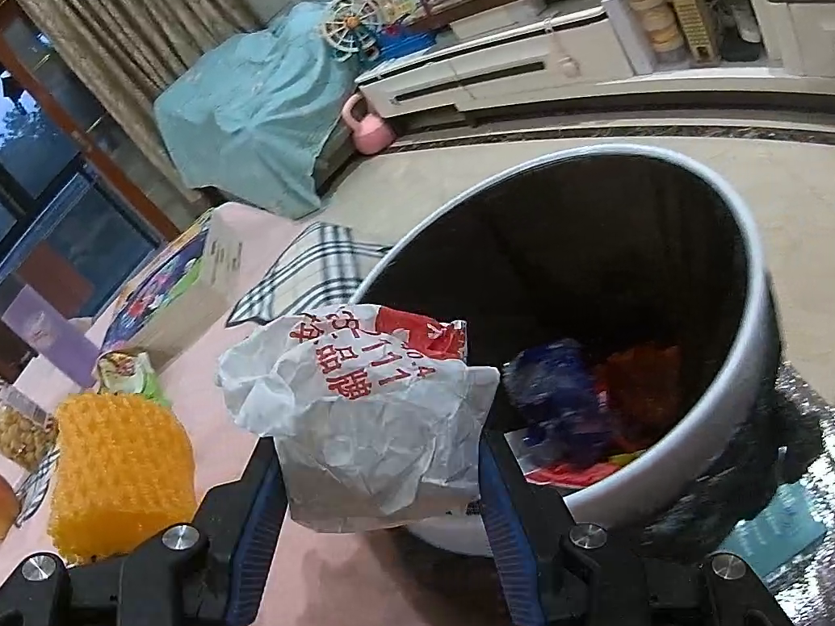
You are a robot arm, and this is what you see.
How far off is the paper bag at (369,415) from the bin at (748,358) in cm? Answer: 10.7 centimeters
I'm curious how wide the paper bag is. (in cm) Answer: 5.3 centimeters
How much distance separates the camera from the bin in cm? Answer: 11.1 centimeters
